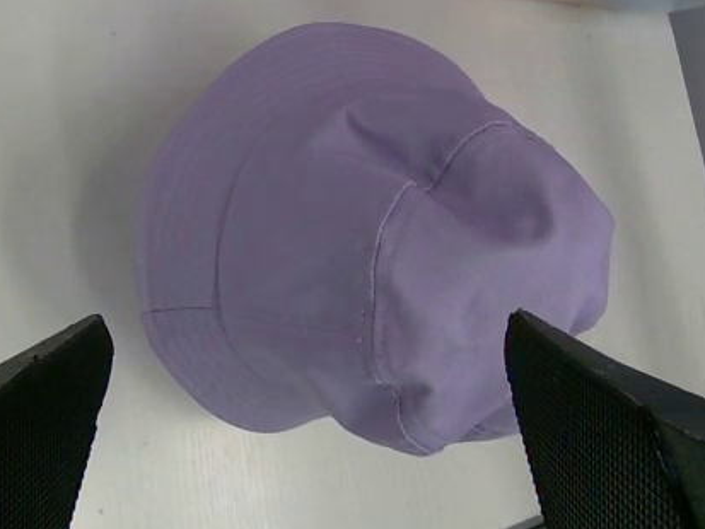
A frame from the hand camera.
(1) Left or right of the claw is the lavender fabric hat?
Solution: Right.
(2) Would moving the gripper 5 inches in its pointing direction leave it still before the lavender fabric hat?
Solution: No.
